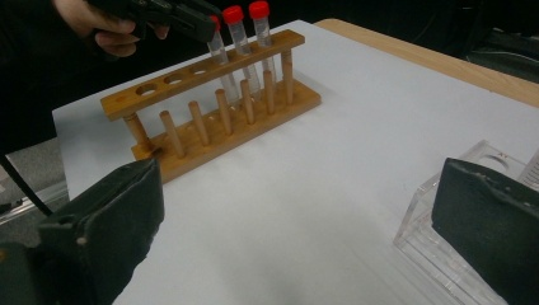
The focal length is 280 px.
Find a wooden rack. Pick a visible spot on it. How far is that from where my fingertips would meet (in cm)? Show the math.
Where the fingertips would meet: at (290, 168), depth ≈ 11.2 cm
Wooden rack: at (191, 142), depth ≈ 32.3 cm
Forward = object depth − fingertip depth = 32.3 − 11.2 = 21.1 cm
Right of the fingertips ≈ -10.0 cm
Down from the fingertips ≈ -1.7 cm
Straight-line distance = √(forward² + right² + down²) = √(21.1² + (-10.0)² + (-1.7)²) = 23.4 cm
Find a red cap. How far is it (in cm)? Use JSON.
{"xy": [258, 14], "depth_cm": 29.8}
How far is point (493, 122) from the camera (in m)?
0.320
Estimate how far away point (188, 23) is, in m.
0.266
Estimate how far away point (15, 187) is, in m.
1.199
